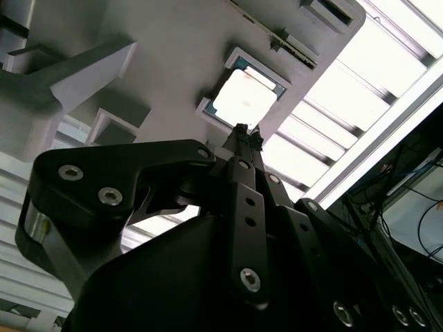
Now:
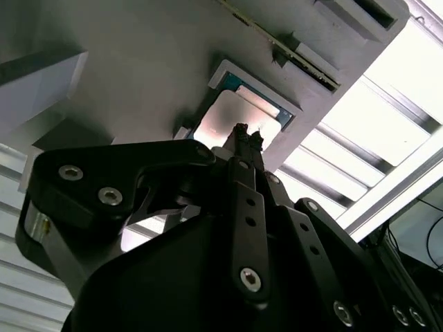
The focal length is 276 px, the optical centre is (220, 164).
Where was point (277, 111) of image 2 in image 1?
[274, 85]
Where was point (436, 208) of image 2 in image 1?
[426, 197]
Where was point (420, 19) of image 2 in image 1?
[377, 18]
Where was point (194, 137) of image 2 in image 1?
[213, 105]
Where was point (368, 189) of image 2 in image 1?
[345, 150]
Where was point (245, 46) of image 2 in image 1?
[251, 38]
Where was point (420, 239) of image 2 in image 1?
[412, 228]
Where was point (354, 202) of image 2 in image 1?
[335, 161]
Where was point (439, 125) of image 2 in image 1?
[396, 98]
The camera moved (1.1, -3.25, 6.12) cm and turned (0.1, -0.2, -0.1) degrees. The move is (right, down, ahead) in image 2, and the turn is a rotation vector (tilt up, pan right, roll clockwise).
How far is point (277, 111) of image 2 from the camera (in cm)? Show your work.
Match in image 1: (274, 85)
Lens distortion: small
With the camera's turn undone = (274, 85) rotated by (-0.1, 0.2, 0.1) degrees = (275, 86)
Shift in y = 86 - 111 = -25 px
Pixels from centre = 86 - 164 = -78 px
Depth = (focal length × move down - pixels from centre × move ahead) / shift = (276 × (-3.25) - (-78) × 6.12) / (-25) = (-897 - (-477.36)) / (-25) = -419.64 / (-25) = 16.8 cm
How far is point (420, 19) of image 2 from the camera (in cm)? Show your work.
Match in image 1: (377, 18)
Lens distortion: small
With the camera's turn undone = (377, 18) rotated by (-0.1, 0.2, 0.1) degrees = (378, 19)
Shift in x = 378 - 420 = -42 px
Pixels from centre = 378 - 220 = 158 px
Depth = (focal length × move right - pixels from centre × move ahead) / shift = (276 × 1.1 - 158 × 6.12) / (-42) = (303.6 - 966.96) / (-42) = -663.36 / (-42) = 15.8 cm
